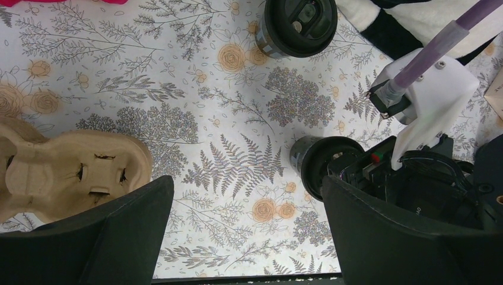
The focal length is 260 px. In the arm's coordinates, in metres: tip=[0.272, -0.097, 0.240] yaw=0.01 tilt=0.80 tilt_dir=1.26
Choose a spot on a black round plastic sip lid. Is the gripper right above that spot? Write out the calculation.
Black round plastic sip lid: pixel (313, 13)
Going straight down, the gripper lands at: (201, 139)
Error right in the picture ≈ 0.112 m
Error up in the picture ≈ 0.149 m
Picture right, in the arm's axes = (cos(yaw), sin(yaw)) = (cos(0.01), sin(0.01)) = (1.000, 0.010)
Picture up, in the arm's axes = (-sin(yaw), cos(yaw)) = (-0.010, 1.000)
Move = error right × picture right + error up × picture up = 0.112 × (1.000, 0.010) + 0.149 × (-0.010, 1.000) = (0.111, 0.150) m
New position = tip + move = (0.272, -0.097) + (0.111, 0.150) = (0.383, 0.053) m
Length of the move = √(0.111² + 0.150²) = 0.187 m
Lined up (within 0.02 m)? 0.187 ≥ 0.02, so no
